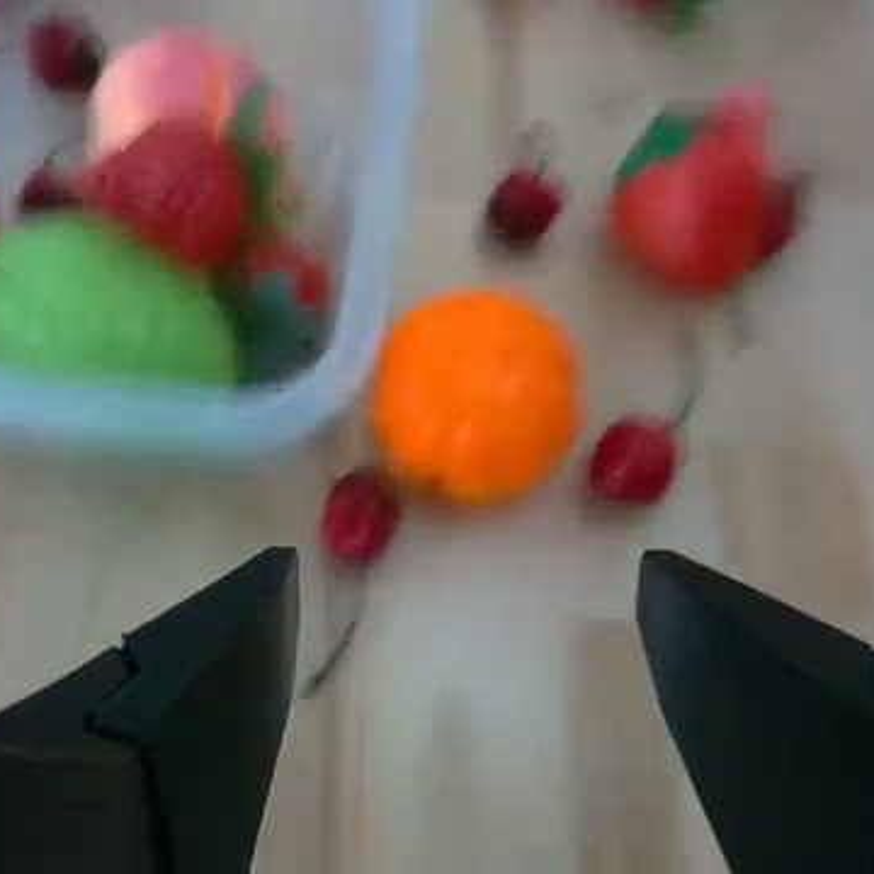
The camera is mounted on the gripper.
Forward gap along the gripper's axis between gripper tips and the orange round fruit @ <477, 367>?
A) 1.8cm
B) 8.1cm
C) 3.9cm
B

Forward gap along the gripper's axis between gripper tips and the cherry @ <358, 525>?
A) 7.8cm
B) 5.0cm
A

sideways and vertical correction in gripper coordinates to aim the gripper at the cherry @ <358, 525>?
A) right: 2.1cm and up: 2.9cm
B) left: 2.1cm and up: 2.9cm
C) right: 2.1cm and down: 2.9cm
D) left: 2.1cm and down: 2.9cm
D

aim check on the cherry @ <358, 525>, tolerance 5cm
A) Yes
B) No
A

